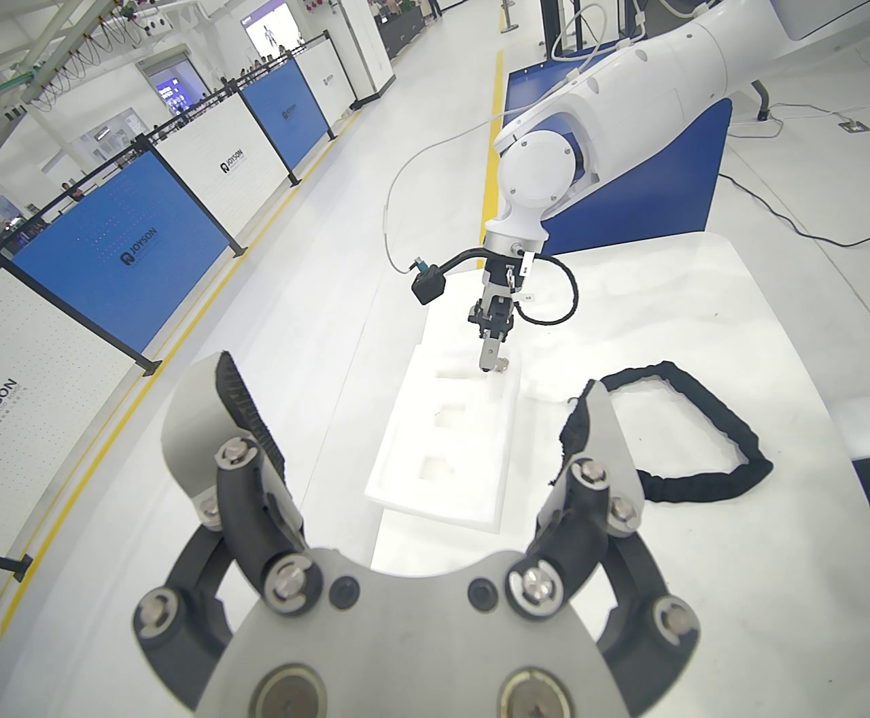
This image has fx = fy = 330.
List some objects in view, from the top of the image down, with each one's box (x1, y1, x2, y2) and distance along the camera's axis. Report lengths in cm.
1. display screen: [241, 0, 302, 56], 479.8 cm
2. white barrier panel: [295, 39, 356, 126], 455.1 cm
3. blue barrier panel: [241, 59, 328, 169], 386.7 cm
4. blue barrier panel: [505, 61, 731, 254], 63.6 cm
5. display screen: [156, 78, 194, 114], 436.4 cm
6. white barrier panel: [157, 95, 288, 237], 315.4 cm
7. blue barrier panel: [13, 153, 227, 352], 238.1 cm
8. white foam block: [366, 345, 521, 532], 49.7 cm
9. black fabric loop: [560, 361, 773, 502], 36.4 cm

